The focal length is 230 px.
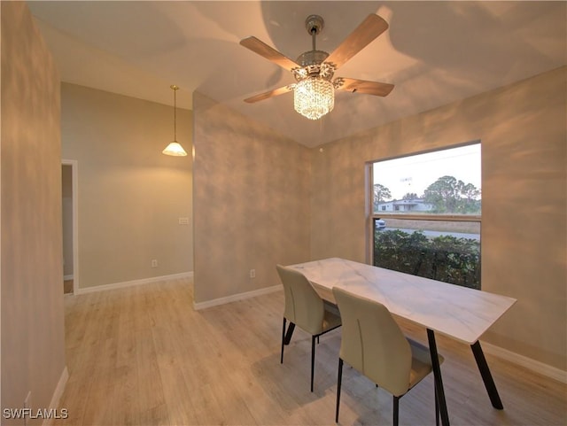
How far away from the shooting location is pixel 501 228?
209cm

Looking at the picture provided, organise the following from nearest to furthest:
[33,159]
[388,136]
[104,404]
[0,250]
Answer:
[0,250]
[33,159]
[104,404]
[388,136]

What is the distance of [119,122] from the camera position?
12.6 ft

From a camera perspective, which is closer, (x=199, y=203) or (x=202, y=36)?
(x=202, y=36)

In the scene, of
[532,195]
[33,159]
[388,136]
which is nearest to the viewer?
[33,159]

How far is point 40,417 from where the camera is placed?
4.33ft

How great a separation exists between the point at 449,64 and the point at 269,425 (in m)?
3.04

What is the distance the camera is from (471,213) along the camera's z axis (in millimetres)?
2352

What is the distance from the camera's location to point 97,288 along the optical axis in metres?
3.74

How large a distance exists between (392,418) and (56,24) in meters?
4.09

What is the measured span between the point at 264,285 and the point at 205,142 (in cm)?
232

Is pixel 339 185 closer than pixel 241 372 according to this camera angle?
No

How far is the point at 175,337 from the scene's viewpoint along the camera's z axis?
246cm

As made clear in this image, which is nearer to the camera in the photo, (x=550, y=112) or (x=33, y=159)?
(x=33, y=159)

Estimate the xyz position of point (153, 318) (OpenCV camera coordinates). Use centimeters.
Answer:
(-161, 131, 288)

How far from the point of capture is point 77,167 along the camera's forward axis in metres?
3.57

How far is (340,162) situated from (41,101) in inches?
127

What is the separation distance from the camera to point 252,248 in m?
3.59

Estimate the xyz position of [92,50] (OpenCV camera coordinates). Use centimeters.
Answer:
(-225, -191, 273)

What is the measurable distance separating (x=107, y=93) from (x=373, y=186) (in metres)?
4.46

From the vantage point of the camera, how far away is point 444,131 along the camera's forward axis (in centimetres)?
243

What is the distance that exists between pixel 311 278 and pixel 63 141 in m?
4.20

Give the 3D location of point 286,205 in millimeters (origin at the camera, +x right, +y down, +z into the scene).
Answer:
(53, -135, 3928)
